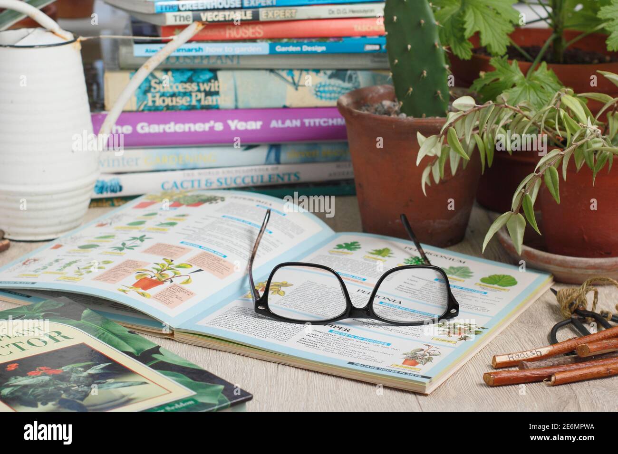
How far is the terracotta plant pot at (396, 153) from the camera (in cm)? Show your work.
Edge pixels: (388, 84), (388, 236)
Actual size ~ 18.1 cm
Size in pixels = 236 - 84 = 152 px
Focal length ~ 640 px
Distance = focal length * actual size / size in pixels = 640 * 18.1 / 152 = 76.2 cm
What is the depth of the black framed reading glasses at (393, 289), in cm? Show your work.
Edge pixels: (252, 246), (456, 316)
Actual size ~ 20.6 cm
Size in pixels = sqrt((456 - 252)**2 + (316 - 246)**2) = 216 px
Distance = focal length * actual size / size in pixels = 640 * 20.6 / 216 = 61.0 cm
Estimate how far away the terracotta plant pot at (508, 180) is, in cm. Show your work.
Edge pixels: (522, 150), (487, 210)
Actual size ~ 9.3 cm
Size in pixels = sqrt((522 - 487)**2 + (210 - 150)**2) = 69 px
Distance = focal length * actual size / size in pixels = 640 * 9.3 / 69 = 86.3 cm
